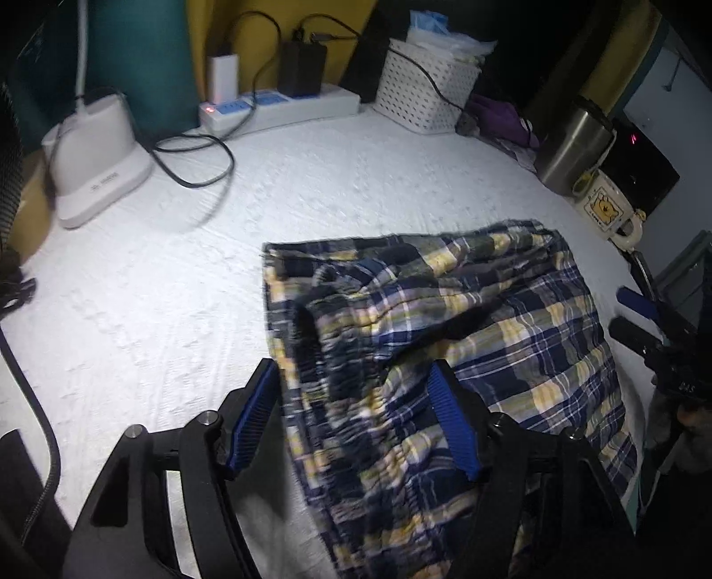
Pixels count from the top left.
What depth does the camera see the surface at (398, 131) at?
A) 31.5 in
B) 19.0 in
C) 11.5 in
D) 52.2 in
C
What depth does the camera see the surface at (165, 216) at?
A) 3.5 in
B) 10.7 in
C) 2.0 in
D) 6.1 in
D
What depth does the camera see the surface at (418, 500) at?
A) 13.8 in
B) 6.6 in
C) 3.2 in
C
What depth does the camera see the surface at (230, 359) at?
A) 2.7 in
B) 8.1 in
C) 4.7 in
C
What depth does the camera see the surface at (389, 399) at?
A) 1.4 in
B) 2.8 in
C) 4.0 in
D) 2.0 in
C
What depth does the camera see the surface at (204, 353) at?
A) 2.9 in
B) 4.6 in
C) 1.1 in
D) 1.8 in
B
